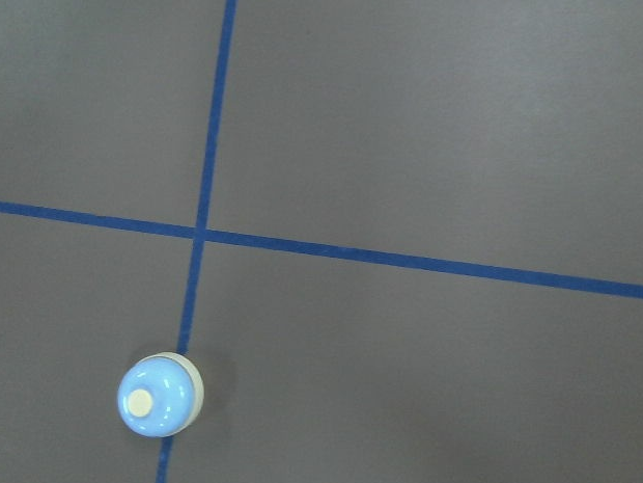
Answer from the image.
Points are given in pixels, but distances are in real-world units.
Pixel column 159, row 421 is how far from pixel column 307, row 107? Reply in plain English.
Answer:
Going straight from pixel column 307, row 107 to pixel column 159, row 421 covers 27.6cm.
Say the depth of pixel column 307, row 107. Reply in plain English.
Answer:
Looking through the camera, pixel column 307, row 107 is about 40.8cm away.
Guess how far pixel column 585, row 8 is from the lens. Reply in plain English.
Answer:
The range from the camera to pixel column 585, row 8 is 38.4cm.
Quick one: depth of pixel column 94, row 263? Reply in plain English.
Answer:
Relative to the camera, pixel column 94, row 263 sits at a depth of 41.9cm.
